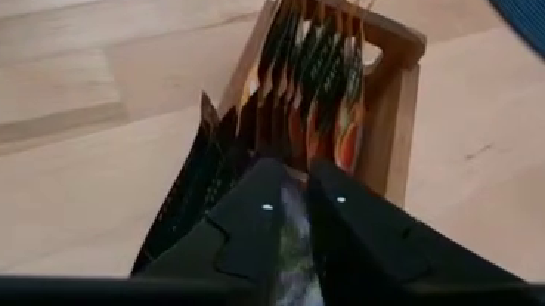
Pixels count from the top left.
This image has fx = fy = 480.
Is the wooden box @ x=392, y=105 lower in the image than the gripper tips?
No.

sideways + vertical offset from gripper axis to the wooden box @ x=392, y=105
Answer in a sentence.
The alignment correction needed for the wooden box @ x=392, y=105 in the tool frame is 6.0 cm right and 2.1 cm down.

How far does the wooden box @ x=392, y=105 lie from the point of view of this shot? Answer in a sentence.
From where the picture was taken, the wooden box @ x=392, y=105 is about 21.1 cm away.

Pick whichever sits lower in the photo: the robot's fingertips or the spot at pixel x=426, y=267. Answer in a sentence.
The spot at pixel x=426, y=267 is lower in the photo.

